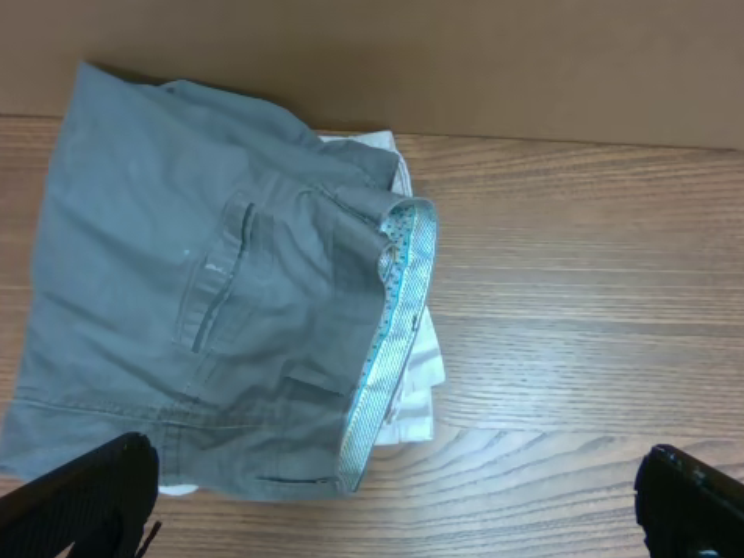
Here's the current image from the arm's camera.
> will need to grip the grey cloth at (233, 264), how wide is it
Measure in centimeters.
Roughly 25.9 cm.
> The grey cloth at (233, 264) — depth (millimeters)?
Roughly 359 mm from the viewpoint.
